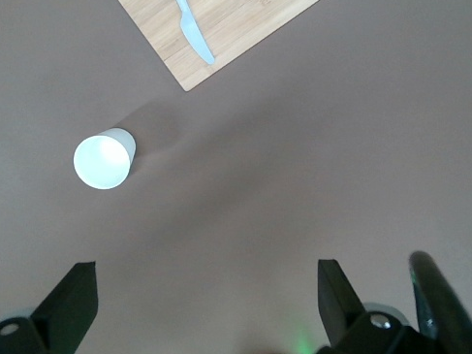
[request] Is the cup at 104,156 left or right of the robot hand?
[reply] Left
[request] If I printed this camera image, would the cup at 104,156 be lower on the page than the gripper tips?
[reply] No
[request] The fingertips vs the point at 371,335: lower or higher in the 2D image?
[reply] Higher
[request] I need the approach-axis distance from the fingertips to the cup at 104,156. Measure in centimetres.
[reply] Approx. 35.0cm
